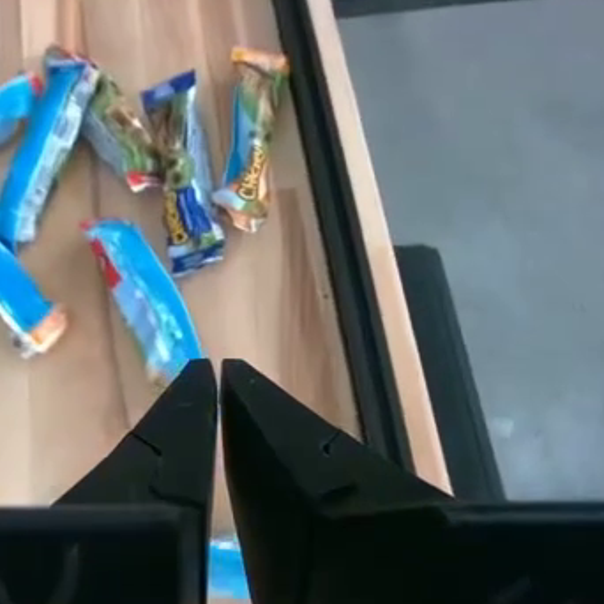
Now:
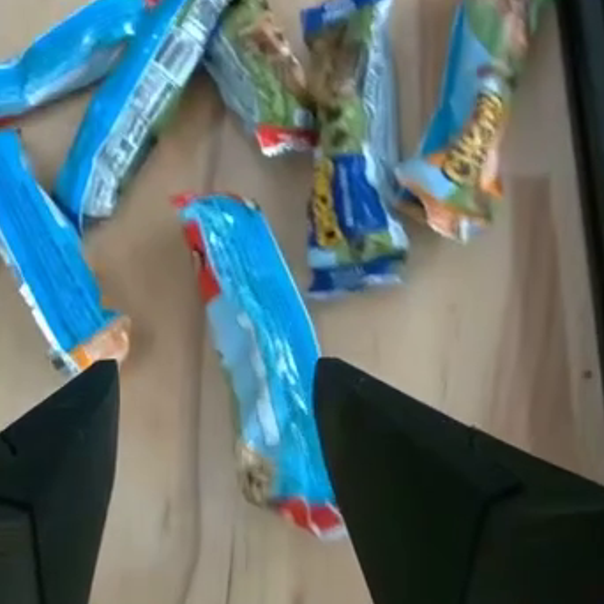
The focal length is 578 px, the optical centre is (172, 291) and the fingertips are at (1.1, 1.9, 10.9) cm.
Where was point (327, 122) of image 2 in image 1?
[168, 168]
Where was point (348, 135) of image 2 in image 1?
[182, 175]
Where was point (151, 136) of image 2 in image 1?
[53, 183]
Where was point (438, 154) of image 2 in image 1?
[234, 184]
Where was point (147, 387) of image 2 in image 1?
[79, 345]
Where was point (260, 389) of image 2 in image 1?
[155, 333]
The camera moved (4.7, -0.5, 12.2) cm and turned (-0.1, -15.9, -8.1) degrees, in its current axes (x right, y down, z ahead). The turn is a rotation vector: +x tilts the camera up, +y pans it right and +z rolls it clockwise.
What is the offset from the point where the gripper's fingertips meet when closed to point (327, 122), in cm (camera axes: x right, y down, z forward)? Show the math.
Same point in image 1: (168, 168)
Lens distortion: small
With the camera's turn undone = (168, 168) rotated by (0.1, 15.9, 8.1) degrees = (350, 174)
Shift in y = 174 − 122 = 52 px
Pixels from centre = 174 − 291 = -117 px
Depth = (focal length × move down − pixels from centre × move ahead) ÷ shift = (578 × (-0.5) − (-117) × 12.2) ÷ 52 = (-289 − (-1427.4)) ÷ 52 = 1138.4 ÷ 52 = 21.9 cm
Right of the camera = (x − centre x) × depth ÷ focal length = (327 − 172) × 21.9 ÷ 578 = 5.9 cm
Down from the camera = (y − centre y) × depth ÷ focal length = (122 − 291) × 21.9 ÷ 578 = -6.4 cm
From the fingertips = (right, down, depth) − fingertips = (5.9, -6.4, 21.9) − (1.1, 1.9, 10.9) = (4.8, -8.3, 11.0) cm
Between the fingers? no
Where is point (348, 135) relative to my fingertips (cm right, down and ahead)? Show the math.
Same point in image 1: (182, 175)
Lens distortion: small
With the camera's turn undone = (182, 175) rotated by (0.1, 15.9, 8.1) degrees = (365, 183)
Shift in y = 183 − 135 = 48 px
Pixels from centre = 183 − 291 = -108 px
Depth = (focal length × move down − pixels from centre × move ahead) ÷ shift = (578 × (-0.5) − (-108) × 12.2) ÷ 48 = (-289 − (-1317.6)) ÷ 48 = 1028.6 ÷ 48 = 21.4 cm
Right of the camera = (x − centre x) × depth ÷ focal length = (348 − 172) × 21.4 ÷ 578 = 6.5 cm
Down from the camera = (y − centre y) × depth ÷ focal length = (135 − 291) × 21.4 ÷ 578 = -5.8 cm
From the fingertips = (right, down, depth) − fingertips = (6.5, -5.8, 21.4) − (1.1, 1.9, 10.9) = (5.4, -7.7, 10.5) cm
Between the fingers? no
